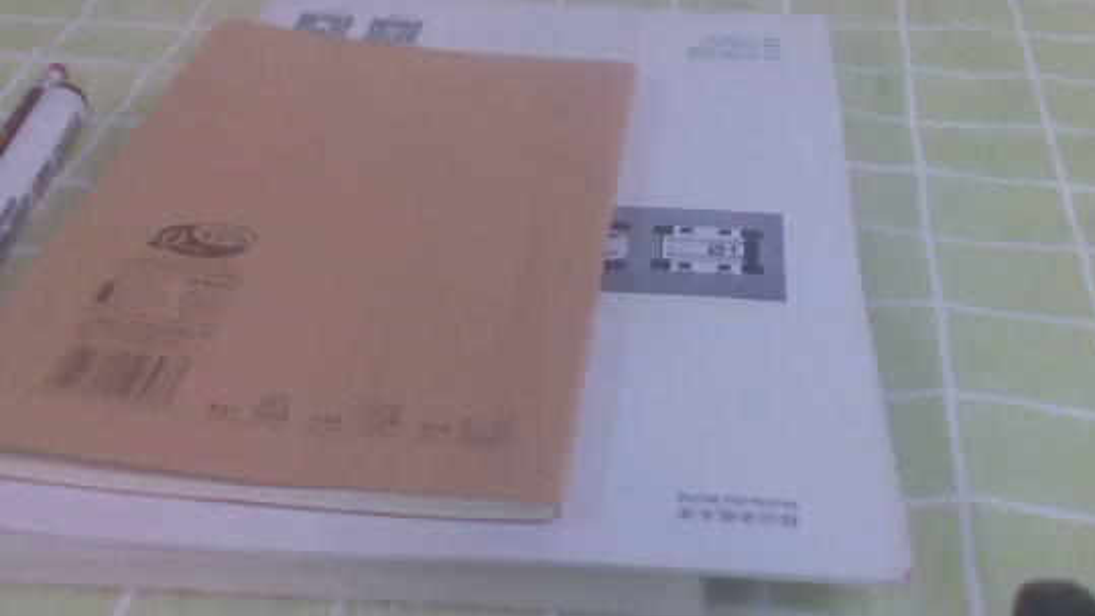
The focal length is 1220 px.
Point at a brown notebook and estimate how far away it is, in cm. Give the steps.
Position in the image: (317, 297)
Endpoints: (51, 242), (594, 301)
Size in the image = √((594 - 51)² + (301 - 242)²) = 546 px
Real size ≈ 14.1 cm
Depth = focal length · real size / size in the image = 1220 · 14.1 / 546 = 31.5 cm
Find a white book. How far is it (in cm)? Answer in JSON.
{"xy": [734, 456], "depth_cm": 28.7}
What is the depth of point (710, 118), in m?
0.41
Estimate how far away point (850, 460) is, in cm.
28.8
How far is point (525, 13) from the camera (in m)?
0.47
